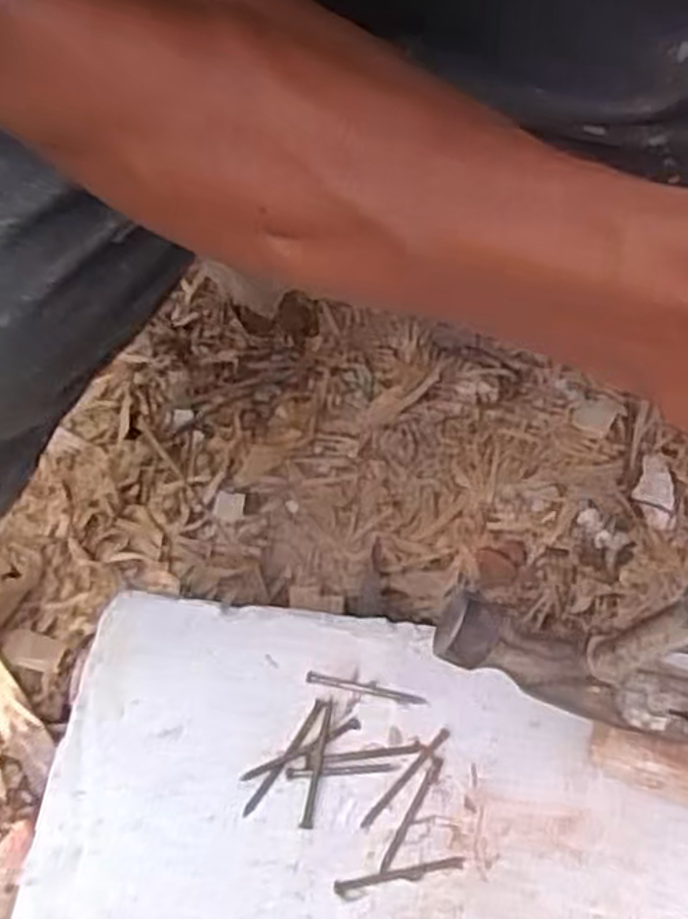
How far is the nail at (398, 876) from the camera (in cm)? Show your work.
Edges: (333, 891), (463, 859)
True span ≈ 5.5 cm
Span in pixels = √((463 - 333)² + (891 - 859)²) = 134 px
Focal length ≈ 970 px
Depth = focal length · true span / span in pixels = 970 · 5.5 / 134 = 39.8 cm
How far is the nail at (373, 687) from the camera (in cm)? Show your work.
Edges: (305, 676), (425, 701)
True span ≈ 5.4 cm
Span in pixels = √((425 - 305)² + (701 - 676)²) = 123 px
Depth = focal length · true span / span in pixels = 970 · 5.4 / 123 = 42.6 cm
